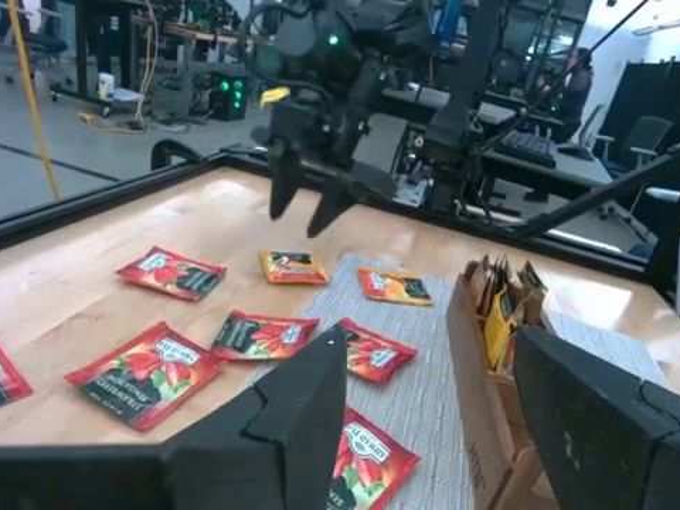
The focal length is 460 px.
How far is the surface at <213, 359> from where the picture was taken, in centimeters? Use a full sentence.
The surface at <213, 359> sits 32.7 cm from the camera.
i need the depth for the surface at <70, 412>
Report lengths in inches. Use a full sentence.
Relative to the camera, the surface at <70, 412> sits at a depth of 10.6 in.
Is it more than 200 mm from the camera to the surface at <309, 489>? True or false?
False.
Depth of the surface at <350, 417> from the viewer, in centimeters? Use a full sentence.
Measured from the camera, the surface at <350, 417> is 29.3 cm away.
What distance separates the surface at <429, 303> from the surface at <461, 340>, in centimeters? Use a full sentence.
The real-world distance between the surface at <429, 303> and the surface at <461, 340> is approximately 9.7 cm.
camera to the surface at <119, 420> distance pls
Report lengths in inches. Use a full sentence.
Seen from the camera, the surface at <119, 420> lies at a depth of 10.7 in.
